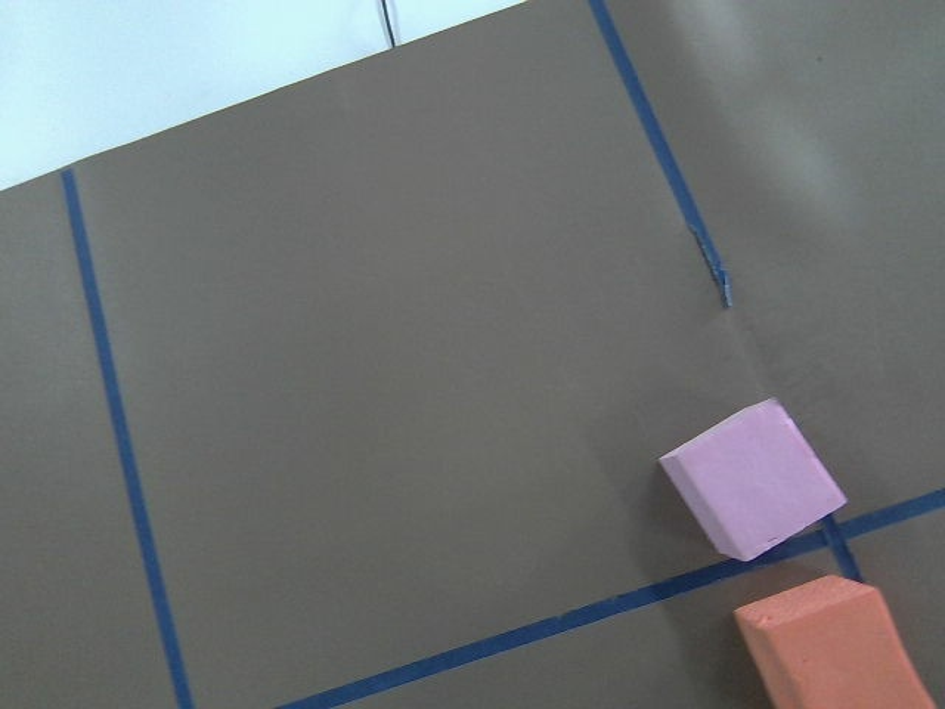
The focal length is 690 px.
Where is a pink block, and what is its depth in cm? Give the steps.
Location: (753, 480)
Opposite edges: (695, 519), (809, 444)
Apparent size = √((809 − 695)² + (519 − 444)²) = 136 px
True size ≈ 7.1 cm
Distance = focal length × true size ÷ apparent size = 690 × 7.1 ÷ 136 = 36.0 cm
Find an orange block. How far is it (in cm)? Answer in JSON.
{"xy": [827, 650], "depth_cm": 33.6}
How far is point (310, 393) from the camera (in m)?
0.448
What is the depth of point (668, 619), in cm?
39.7
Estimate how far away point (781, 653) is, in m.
0.340
